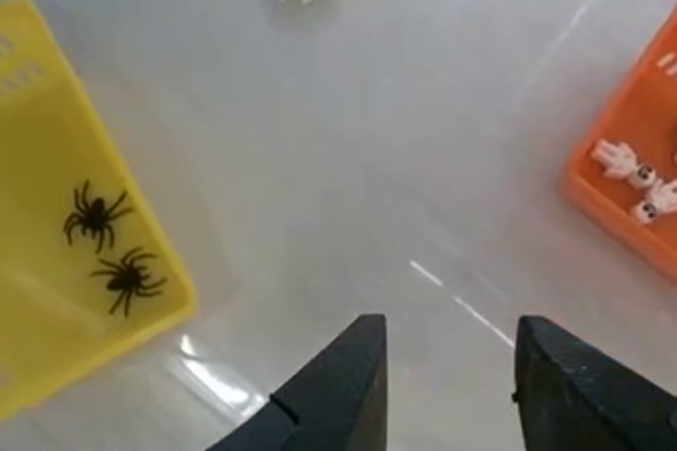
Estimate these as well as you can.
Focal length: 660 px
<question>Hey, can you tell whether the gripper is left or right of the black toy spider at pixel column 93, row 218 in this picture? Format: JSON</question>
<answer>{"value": "right"}</answer>
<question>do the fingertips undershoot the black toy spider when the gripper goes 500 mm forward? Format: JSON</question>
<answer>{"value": false}</answer>
